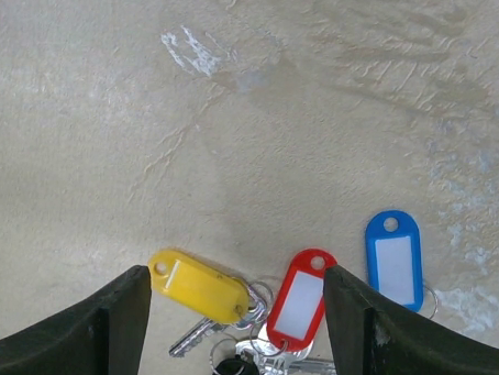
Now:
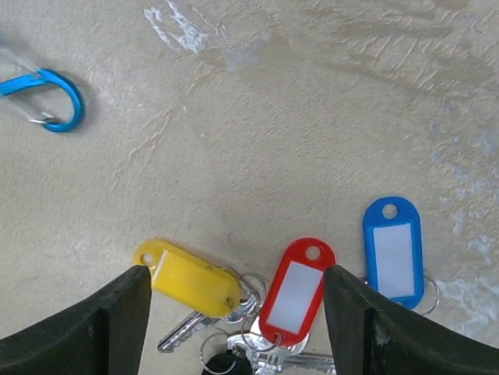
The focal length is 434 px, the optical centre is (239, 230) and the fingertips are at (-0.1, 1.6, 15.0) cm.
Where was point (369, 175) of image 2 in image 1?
[371, 190]
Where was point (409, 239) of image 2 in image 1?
[409, 250]
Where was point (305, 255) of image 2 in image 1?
[310, 265]
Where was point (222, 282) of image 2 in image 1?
[231, 290]
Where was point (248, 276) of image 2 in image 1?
[256, 285]
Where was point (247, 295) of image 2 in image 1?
[255, 303]
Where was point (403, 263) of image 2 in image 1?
[404, 273]
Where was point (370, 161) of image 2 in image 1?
[372, 176]
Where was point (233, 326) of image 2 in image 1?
[242, 332]
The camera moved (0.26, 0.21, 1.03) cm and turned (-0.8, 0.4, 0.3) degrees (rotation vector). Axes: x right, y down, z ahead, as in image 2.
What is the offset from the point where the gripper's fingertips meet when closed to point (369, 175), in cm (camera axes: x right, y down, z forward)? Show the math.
Match in image 1: (371, 190)
Lens distortion: small
Without the rotation = (371, 190) rotated by (0.8, -0.4, -0.3) degrees = (368, 183)
Shift in y = 183 − 175 = 8 px, too small to triangulate
Estimated depth ≈ 16.9 cm
Right of the camera = (x − centre x) × depth / focal length = (369 − 239) × 16.9 / 434 = 5.1 cm
Down from the camera = (y − centre y) × depth / focal length = (175 − 230) × 16.9 / 434 = -2.1 cm
From the fingertips = (right, down, depth) − fingertips = (5.1, -2.1, 16.9) − (-0.1, 1.6, 15.0) = (5.2, -3.7, 1.9) cm
Between the fingers? no
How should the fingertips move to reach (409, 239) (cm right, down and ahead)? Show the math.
Match in image 1: (409, 250)
Lens distortion: small
Without the rotation = (409, 250) rotated by (0.8, -0.4, -0.3) degrees = (406, 243)
Shift in y = 243 − 239 = 4 px, too small to triangulate
Estimated depth ≈ 17.1 cm
Right of the camera = (x − centre x) × depth / focal length = (409 − 239) × 17.1 / 434 = 6.7 cm
Down from the camera = (y − centre y) × depth / focal length = (239 − 230) × 17.1 / 434 = 0.4 cm
From the fingertips = (right, down, depth) − fingertips = (6.7, 0.4, 17.1) − (-0.1, 1.6, 15.0) = (6.8, -1.2, 2.1) cm
Between the fingers? no
